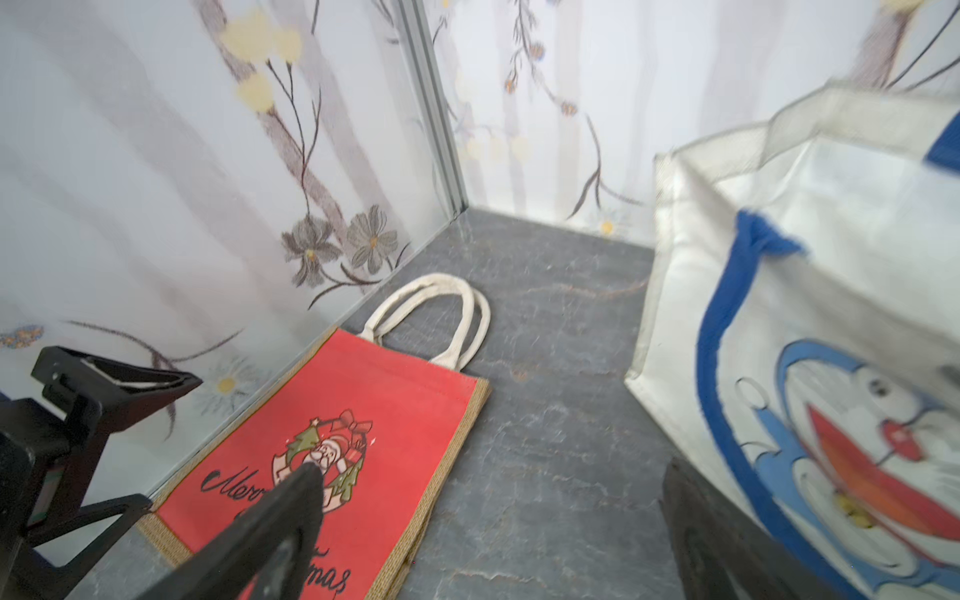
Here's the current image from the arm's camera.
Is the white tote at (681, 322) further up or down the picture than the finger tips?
up
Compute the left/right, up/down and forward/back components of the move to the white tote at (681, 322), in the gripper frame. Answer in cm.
right: 15.2 cm / down: 5.4 cm / forward: 17.0 cm
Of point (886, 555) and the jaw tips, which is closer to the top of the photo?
the jaw tips
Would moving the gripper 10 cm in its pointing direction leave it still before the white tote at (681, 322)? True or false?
true
